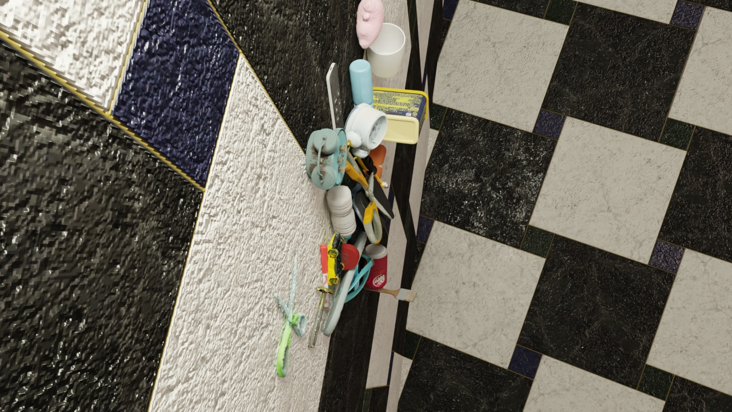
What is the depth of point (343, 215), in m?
0.93
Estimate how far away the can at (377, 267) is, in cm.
134.8
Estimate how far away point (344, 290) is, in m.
1.03
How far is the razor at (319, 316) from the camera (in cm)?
91.6
